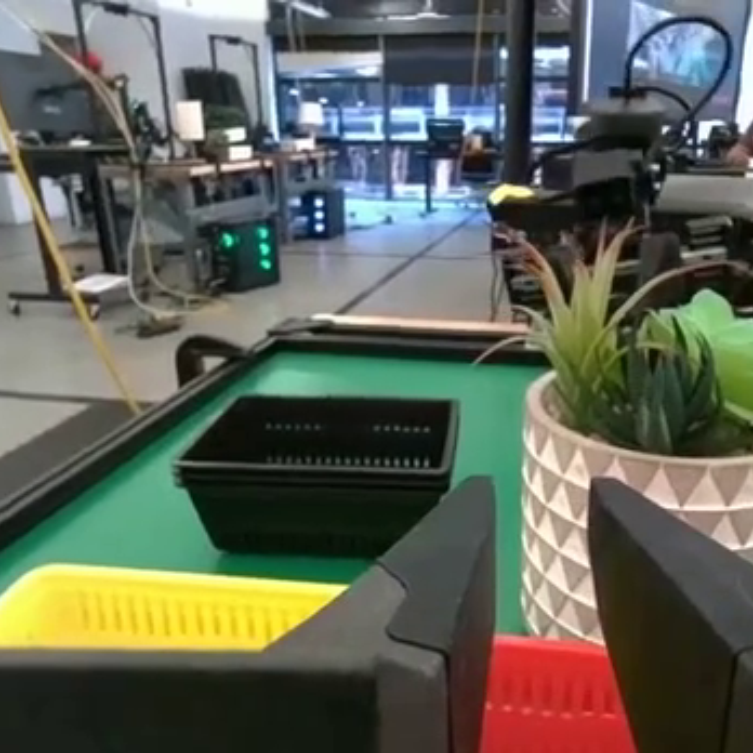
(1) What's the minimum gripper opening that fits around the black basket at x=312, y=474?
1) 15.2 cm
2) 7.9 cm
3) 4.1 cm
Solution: 1
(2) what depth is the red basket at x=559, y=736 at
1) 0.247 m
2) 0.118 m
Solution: 1
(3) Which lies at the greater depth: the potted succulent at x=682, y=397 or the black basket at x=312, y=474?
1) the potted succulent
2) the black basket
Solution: 2
